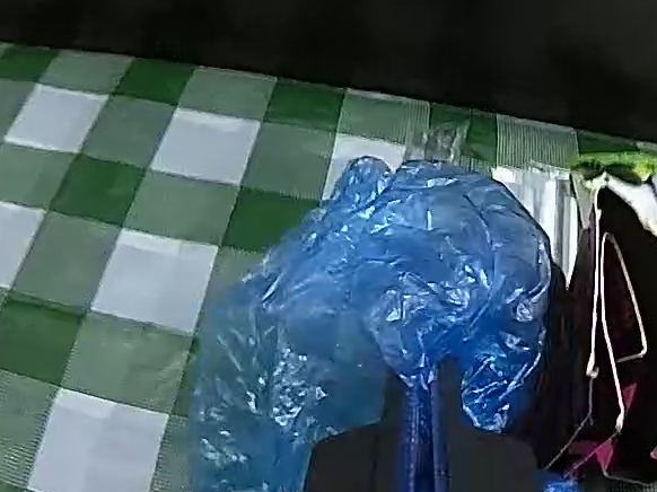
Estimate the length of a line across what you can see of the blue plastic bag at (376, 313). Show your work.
Real size ≈ 7.7 cm
Edges: (197, 378), (547, 252)
Apparent size = √((547 - 197)² + (378 - 252)²) = 372 px
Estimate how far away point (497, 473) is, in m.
0.088
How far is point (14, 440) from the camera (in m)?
0.150
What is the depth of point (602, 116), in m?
0.276
